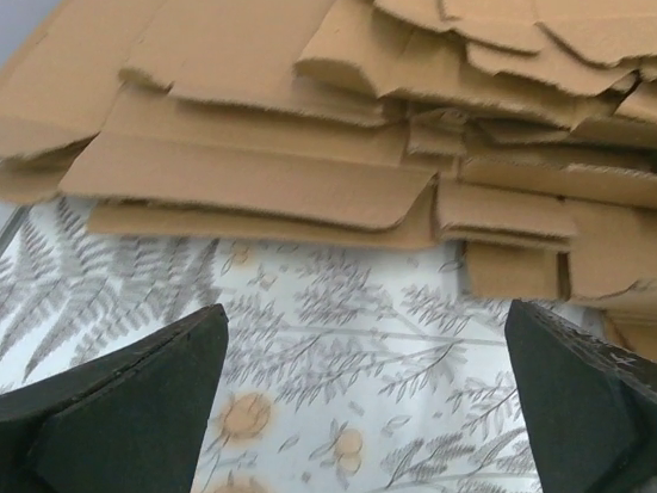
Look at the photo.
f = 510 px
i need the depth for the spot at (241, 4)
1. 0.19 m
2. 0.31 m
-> 2
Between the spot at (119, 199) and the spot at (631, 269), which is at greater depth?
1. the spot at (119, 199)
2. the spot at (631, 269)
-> 1
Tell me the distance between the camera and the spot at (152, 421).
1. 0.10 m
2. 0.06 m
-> 1
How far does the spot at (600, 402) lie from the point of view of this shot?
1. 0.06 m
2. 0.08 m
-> 2
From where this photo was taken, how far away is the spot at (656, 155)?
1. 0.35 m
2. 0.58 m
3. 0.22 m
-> 3
